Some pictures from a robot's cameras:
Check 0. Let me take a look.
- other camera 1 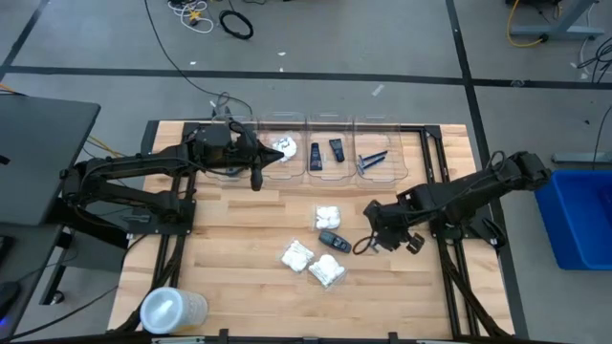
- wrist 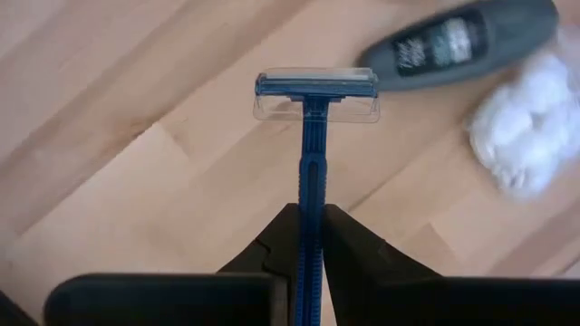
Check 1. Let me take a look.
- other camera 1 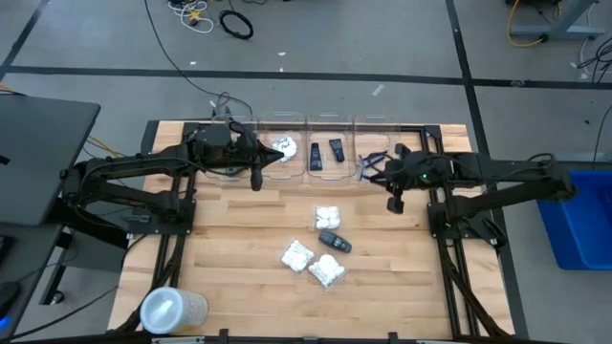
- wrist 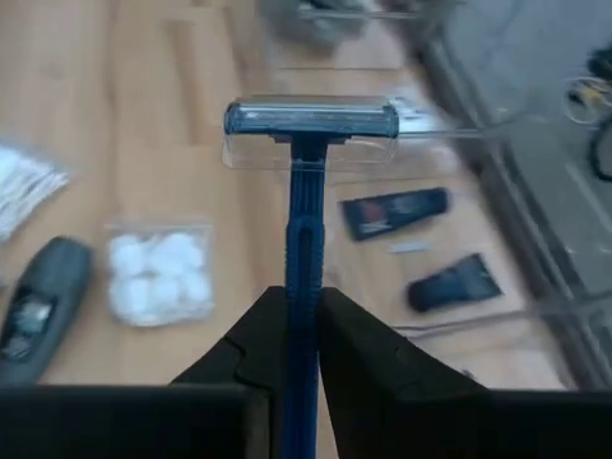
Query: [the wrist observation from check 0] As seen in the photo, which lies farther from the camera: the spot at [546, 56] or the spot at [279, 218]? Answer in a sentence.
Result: It's the spot at [546, 56].
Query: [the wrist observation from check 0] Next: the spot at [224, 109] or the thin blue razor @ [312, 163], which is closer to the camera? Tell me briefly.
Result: the thin blue razor @ [312, 163]
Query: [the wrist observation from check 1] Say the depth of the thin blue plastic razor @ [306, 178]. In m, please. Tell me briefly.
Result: 0.104 m or so.
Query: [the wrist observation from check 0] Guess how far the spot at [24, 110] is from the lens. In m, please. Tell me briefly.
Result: Estimated at 0.192 m.
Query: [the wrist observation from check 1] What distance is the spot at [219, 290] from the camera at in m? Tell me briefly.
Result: Looks like 0.349 m.
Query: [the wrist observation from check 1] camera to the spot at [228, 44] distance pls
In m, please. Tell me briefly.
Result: 0.505 m.
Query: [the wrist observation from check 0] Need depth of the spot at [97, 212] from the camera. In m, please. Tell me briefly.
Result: 0.204 m.
